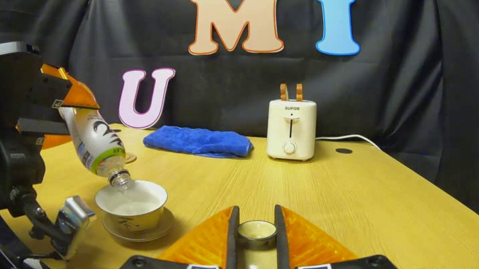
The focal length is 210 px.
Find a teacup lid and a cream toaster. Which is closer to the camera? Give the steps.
Teacup lid: pixel (256, 233), depth ~ 11.8 cm
Cream toaster: pixel (291, 129), depth ~ 57.5 cm
Comparison: 11.8 < 57.5
Answer: teacup lid
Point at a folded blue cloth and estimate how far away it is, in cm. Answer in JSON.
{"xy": [199, 142], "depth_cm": 64.2}
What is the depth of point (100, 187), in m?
0.313
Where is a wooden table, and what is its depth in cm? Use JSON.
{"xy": [377, 204], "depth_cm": 31.6}
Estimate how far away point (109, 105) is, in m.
0.972
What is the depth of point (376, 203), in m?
0.320
